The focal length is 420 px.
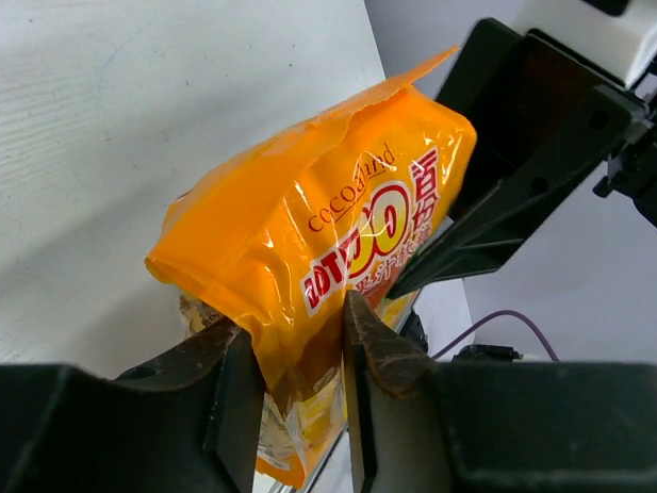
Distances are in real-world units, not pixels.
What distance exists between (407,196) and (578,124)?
0.08 meters

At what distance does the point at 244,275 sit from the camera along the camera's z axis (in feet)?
0.36

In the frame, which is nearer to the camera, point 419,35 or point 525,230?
point 525,230

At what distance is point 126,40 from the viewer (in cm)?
26.0

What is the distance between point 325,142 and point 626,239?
1.994 ft

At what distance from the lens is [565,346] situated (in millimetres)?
723

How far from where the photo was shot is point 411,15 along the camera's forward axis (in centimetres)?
54.8

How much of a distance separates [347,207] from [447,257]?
73mm

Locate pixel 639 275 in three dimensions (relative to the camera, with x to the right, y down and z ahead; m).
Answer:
(0.444, 0.041, 0.596)

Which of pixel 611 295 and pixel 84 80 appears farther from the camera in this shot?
pixel 611 295

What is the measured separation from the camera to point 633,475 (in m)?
0.03

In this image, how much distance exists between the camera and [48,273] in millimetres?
219

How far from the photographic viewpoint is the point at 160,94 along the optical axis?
27.9 cm

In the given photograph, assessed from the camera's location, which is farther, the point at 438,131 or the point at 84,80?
the point at 84,80

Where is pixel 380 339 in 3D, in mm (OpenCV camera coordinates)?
(13, 22, 102)

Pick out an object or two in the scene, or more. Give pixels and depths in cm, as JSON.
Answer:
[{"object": "pouch", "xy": [330, 226], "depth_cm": 13.2}]

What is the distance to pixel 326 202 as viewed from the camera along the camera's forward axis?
0.431ft

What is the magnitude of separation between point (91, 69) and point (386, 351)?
249 millimetres
